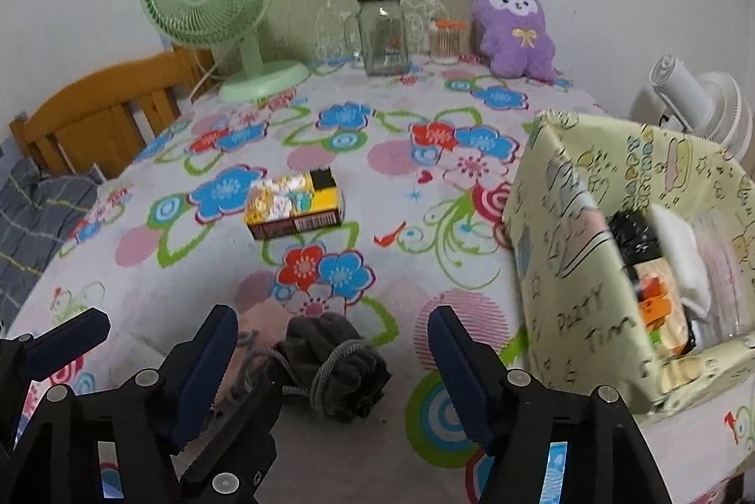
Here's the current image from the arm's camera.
Input: The cartoon-printed box at <287, 204> — real length? Tell me briefly.
Output: Probably 7.6 cm.
